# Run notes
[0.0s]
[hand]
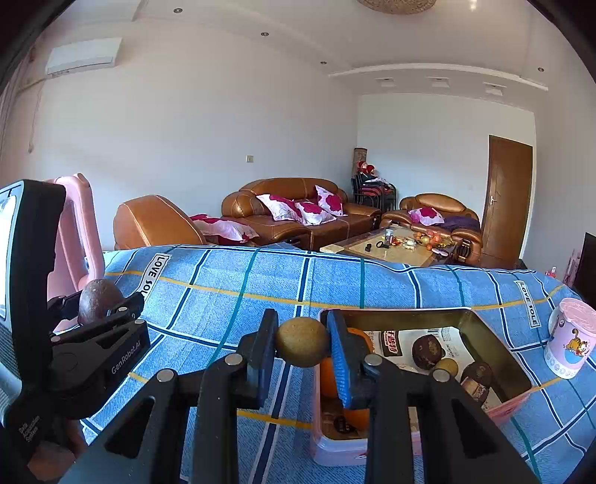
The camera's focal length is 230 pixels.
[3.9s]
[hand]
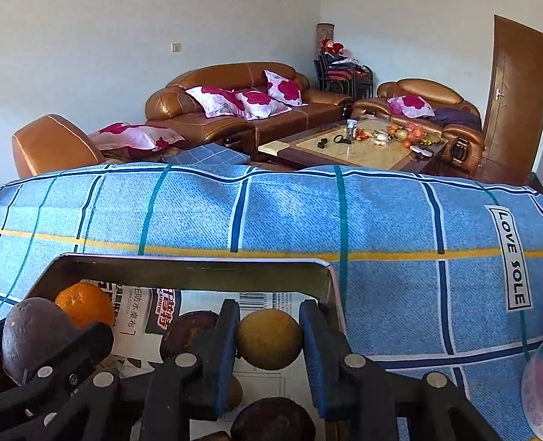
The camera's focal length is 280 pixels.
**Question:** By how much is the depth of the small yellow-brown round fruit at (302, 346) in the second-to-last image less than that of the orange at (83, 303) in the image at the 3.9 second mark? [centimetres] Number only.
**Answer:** 4.0

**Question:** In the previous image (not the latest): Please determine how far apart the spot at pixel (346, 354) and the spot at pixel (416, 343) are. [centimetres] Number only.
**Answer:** 16.8

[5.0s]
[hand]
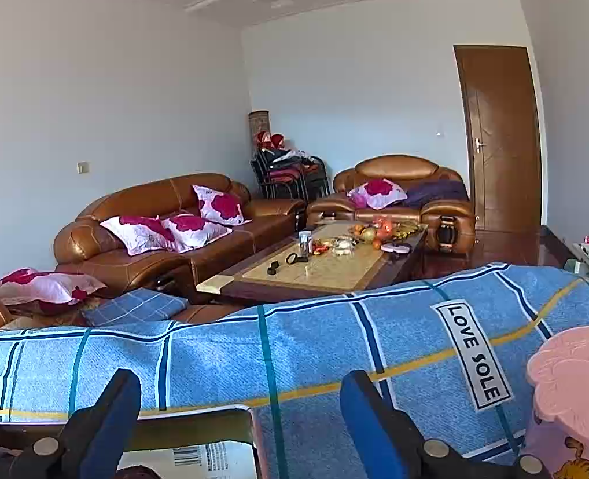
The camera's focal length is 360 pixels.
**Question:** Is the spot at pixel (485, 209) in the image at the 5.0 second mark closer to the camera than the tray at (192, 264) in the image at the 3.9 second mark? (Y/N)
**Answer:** N.

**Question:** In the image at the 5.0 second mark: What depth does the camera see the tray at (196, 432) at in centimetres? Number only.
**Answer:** 19.1

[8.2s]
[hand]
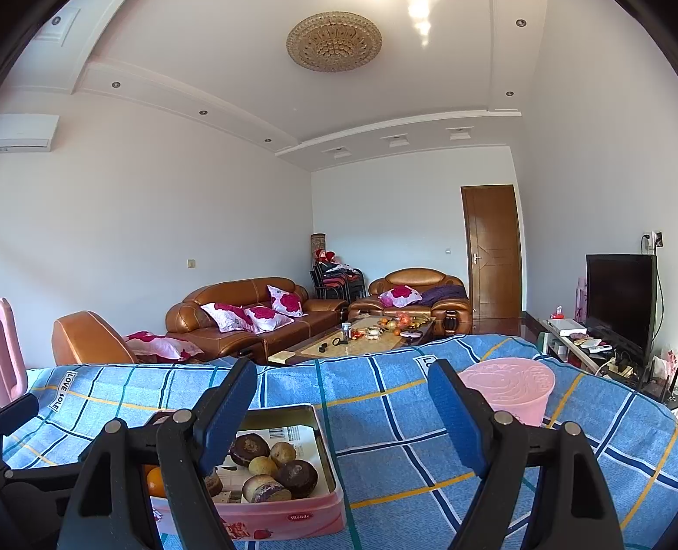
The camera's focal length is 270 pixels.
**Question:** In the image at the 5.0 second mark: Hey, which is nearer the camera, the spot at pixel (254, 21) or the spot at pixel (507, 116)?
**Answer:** spot at pixel (507, 116)

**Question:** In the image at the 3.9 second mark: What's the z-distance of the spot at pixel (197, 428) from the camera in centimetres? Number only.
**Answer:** 11.1

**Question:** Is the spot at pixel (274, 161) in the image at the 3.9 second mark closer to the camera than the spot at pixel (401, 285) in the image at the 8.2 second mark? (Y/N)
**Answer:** Y.

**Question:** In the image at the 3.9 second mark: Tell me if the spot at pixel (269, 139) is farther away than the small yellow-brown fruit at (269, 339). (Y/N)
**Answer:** Y.

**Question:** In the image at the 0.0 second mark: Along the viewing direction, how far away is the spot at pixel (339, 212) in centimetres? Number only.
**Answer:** 296.4

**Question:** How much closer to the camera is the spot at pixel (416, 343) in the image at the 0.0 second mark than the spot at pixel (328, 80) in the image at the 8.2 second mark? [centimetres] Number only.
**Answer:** 204.3

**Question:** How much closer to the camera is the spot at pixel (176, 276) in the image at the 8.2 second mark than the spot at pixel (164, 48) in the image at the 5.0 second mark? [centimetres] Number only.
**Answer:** 70.5

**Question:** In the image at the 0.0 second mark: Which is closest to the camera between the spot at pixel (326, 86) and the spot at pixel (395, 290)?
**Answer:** spot at pixel (395, 290)

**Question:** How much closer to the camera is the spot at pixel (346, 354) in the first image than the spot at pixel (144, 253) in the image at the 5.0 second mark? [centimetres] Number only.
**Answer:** 187.8

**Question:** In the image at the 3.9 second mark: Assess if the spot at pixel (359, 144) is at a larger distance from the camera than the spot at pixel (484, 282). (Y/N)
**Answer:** Y.

